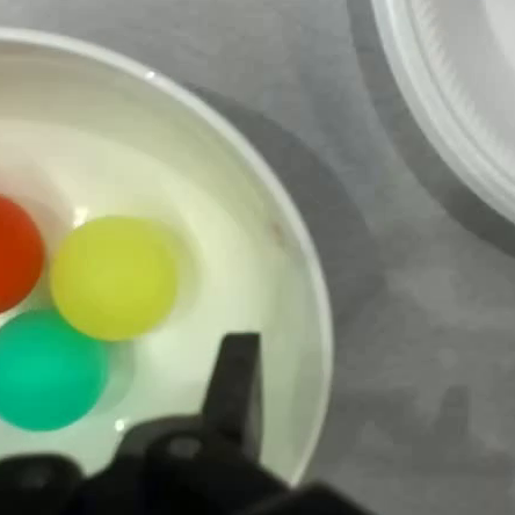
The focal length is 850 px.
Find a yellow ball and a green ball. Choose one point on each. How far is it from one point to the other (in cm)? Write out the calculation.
Yellow ball: pixel (115, 276), depth ≈ 26.6 cm
Green ball: pixel (43, 369), depth ≈ 26.8 cm
Gap in the image plane ≈ 3.7 cm
Depth gap = 26.8 - 26.6 = 0.2 cm
Straight-line distance = sqrt(gap in the image plane^2 + depth gap^2) = sqrt(3.7^2 + 0.2^2) = 3.7 cm
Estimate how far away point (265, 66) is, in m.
0.289
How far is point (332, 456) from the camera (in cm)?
33.1
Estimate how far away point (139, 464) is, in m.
0.115
